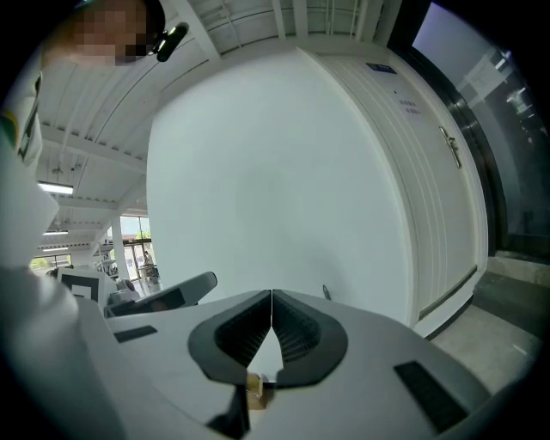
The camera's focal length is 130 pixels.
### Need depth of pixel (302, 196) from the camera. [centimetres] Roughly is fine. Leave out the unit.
56

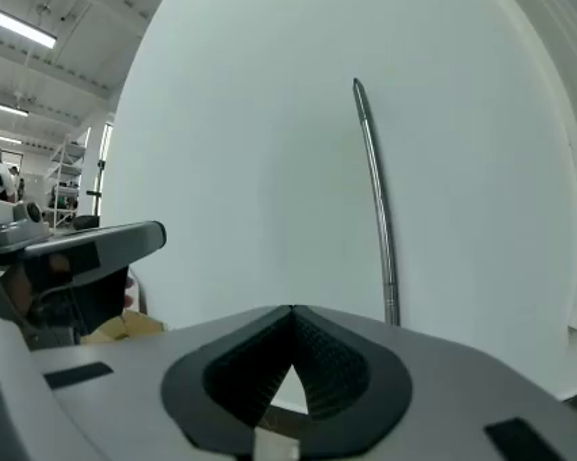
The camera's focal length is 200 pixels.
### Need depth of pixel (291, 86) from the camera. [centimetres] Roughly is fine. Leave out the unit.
36

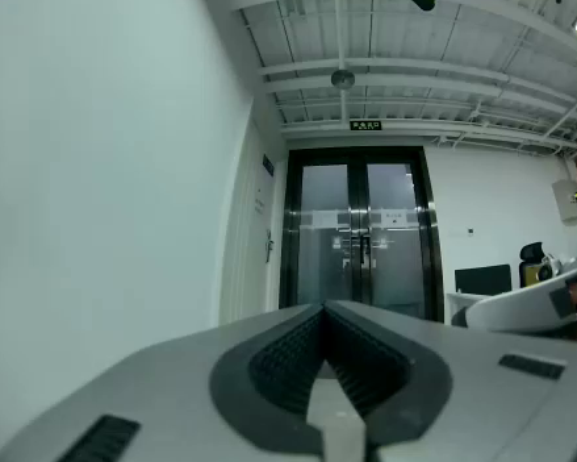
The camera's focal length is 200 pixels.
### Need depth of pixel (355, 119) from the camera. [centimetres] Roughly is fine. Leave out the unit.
222

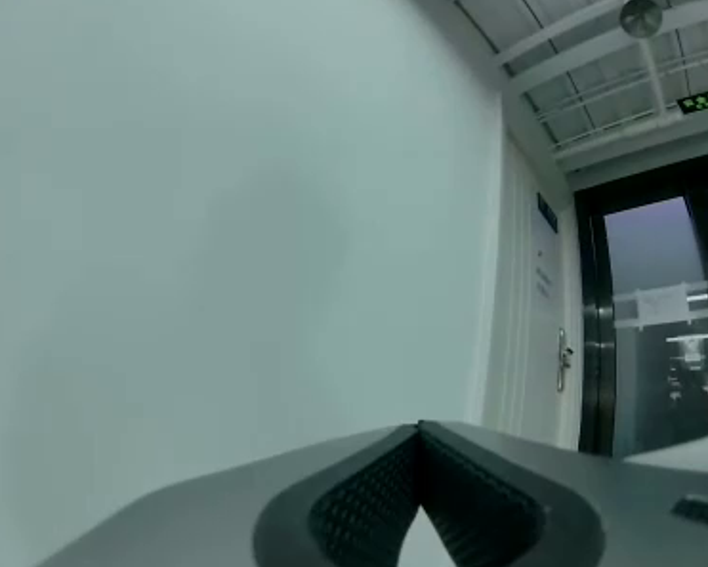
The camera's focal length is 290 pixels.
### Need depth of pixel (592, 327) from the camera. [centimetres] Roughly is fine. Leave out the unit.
150

